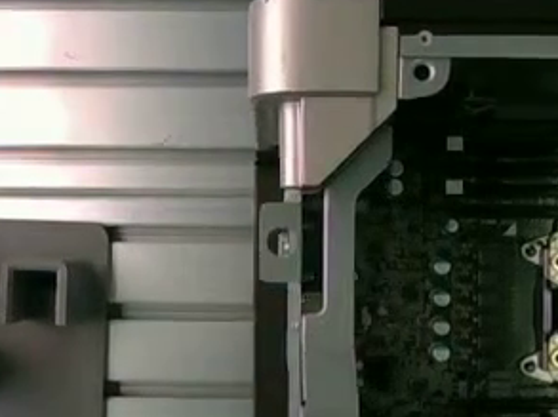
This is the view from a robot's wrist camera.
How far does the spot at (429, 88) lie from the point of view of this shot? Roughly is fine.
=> About 22cm.
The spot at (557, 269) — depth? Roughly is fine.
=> About 37cm.
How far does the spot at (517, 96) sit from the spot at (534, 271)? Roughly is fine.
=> About 9cm.
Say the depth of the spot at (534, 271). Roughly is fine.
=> About 37cm.
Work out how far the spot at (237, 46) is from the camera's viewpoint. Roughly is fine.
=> About 39cm.
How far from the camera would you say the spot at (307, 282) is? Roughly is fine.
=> About 23cm.
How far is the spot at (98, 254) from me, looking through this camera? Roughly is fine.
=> About 38cm.
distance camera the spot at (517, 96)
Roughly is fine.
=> About 34cm.
